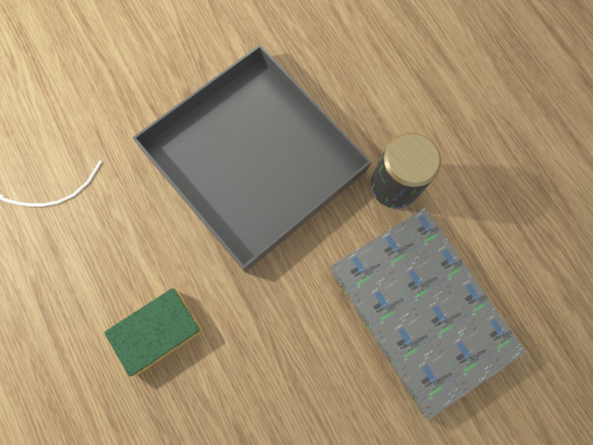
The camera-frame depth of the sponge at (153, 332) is 66.0 cm.
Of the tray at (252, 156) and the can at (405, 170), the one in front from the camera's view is the can.
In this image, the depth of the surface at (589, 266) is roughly 73.4 cm.
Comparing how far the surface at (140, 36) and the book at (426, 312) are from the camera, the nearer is the book at (426, 312).
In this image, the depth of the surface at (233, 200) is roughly 73.8 cm.
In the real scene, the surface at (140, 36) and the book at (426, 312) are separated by 60.4 cm, point to point.
